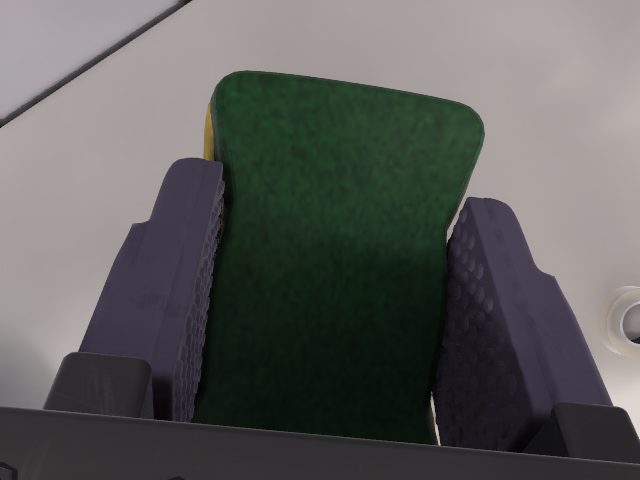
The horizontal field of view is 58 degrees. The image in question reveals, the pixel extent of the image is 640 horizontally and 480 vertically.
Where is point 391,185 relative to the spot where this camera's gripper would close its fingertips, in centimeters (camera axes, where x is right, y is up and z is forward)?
(1.3, 1.3, -0.9)

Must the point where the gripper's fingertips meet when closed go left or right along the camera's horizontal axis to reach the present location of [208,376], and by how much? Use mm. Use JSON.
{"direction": "left", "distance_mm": 26}

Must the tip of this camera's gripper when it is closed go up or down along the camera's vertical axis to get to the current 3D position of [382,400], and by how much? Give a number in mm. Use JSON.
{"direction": "down", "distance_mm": 33}

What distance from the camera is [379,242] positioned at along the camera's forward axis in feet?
0.40

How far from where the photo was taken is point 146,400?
76mm

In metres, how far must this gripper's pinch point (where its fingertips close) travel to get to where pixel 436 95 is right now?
0.25

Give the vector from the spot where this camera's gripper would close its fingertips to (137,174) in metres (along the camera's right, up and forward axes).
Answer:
(-0.111, 0.040, 0.209)

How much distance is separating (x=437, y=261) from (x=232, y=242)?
4.3cm

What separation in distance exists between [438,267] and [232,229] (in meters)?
0.04

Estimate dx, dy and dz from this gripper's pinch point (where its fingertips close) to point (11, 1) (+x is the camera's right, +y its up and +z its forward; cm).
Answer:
(-13.2, 10.1, 11.0)

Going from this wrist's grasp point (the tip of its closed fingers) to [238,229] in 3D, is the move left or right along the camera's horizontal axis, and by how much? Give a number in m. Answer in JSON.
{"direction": "left", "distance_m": 0.019}

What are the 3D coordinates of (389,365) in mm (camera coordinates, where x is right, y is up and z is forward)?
(15, -27, 123)

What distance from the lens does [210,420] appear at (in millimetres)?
119

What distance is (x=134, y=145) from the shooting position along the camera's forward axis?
1.116 ft

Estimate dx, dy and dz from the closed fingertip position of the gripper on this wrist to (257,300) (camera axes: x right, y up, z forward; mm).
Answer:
(-16, -12, -12)

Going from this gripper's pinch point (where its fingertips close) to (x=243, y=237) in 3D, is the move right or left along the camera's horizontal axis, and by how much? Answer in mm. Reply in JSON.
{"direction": "left", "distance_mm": 18}

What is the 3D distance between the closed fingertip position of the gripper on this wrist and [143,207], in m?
0.24

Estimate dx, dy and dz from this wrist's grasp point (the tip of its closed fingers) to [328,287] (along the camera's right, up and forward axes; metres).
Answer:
(-0.001, -0.009, -0.009)

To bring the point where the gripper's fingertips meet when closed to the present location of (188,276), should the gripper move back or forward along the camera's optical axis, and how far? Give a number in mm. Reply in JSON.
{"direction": "back", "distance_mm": 40}

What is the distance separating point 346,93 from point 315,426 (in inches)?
2.81
